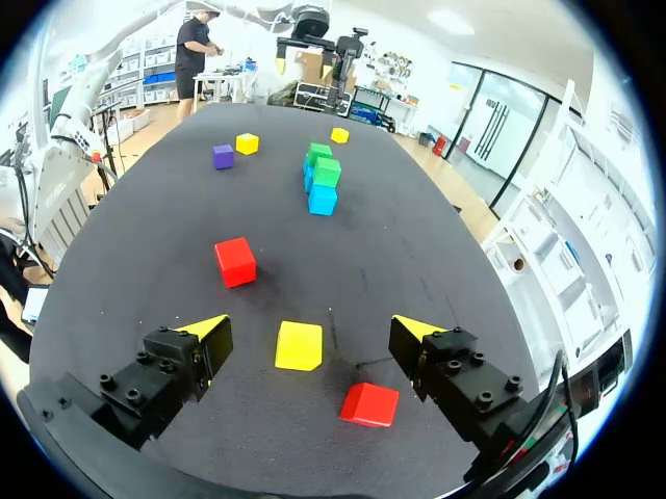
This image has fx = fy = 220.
Query: Out of point column 348, row 63 and point column 394, row 228, which is closer in? Tell me briefly.
Result: point column 394, row 228
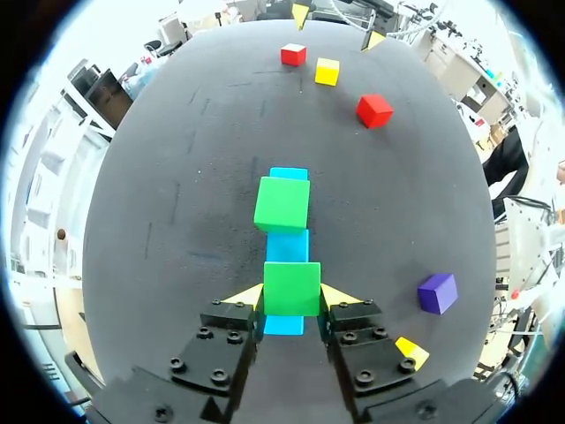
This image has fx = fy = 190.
Query: Out of point column 324, row 245 and point column 287, row 208, which is closer in? Tell me briefly.
Result: point column 287, row 208
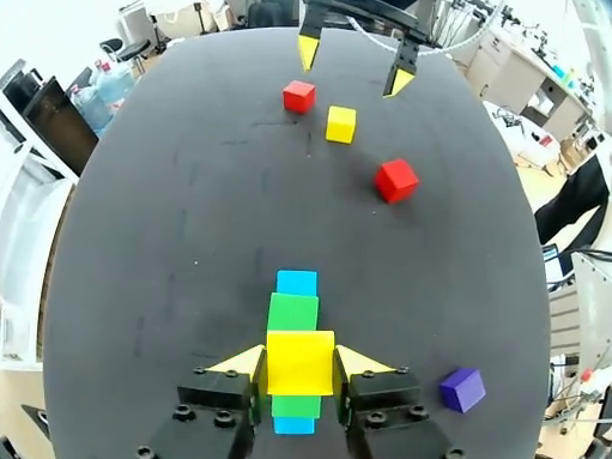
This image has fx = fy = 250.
Query: Out of point column 480, row 218 and point column 431, row 390, which is closer in? Tell me briefly.
Result: point column 431, row 390
